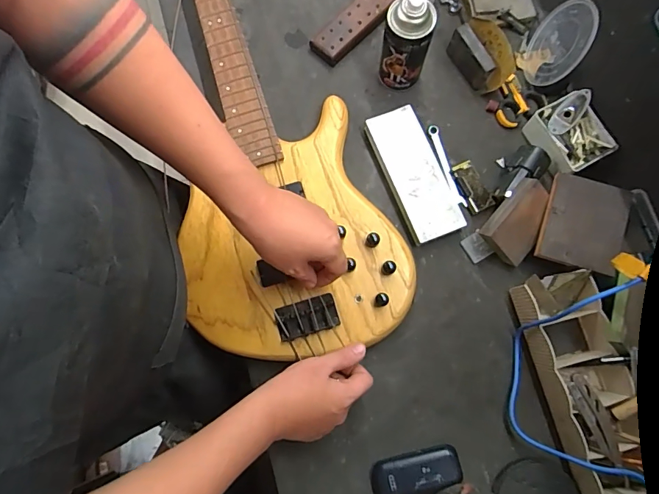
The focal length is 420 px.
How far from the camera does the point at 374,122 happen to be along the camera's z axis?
0.62m

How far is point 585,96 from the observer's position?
58.6cm

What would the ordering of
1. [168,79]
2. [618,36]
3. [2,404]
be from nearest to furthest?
[2,404] < [168,79] < [618,36]

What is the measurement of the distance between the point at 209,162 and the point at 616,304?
497 millimetres

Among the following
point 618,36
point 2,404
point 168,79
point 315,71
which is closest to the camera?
point 2,404

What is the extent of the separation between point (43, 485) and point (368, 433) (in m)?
0.43

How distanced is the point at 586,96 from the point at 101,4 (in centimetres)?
59.6

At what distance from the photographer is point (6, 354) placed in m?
0.17

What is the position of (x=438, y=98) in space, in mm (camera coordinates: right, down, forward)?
(171, -233, 657)

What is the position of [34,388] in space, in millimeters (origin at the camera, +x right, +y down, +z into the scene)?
(-129, 62, 184)

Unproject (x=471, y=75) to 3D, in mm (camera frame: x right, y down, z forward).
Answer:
(219, -266, 649)

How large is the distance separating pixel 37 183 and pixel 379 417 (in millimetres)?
473

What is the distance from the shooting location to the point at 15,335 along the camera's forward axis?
17.9 centimetres

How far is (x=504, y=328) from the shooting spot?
0.59 metres

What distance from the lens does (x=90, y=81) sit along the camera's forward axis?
328 millimetres

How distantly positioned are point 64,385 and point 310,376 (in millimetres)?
322

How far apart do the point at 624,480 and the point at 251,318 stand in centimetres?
50.6

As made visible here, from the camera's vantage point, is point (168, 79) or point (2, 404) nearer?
point (2, 404)

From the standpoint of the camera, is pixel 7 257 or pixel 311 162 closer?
pixel 7 257

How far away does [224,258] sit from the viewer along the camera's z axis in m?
0.56

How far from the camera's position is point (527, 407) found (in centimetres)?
56.5

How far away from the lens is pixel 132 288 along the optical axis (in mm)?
314

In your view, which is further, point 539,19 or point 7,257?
point 539,19
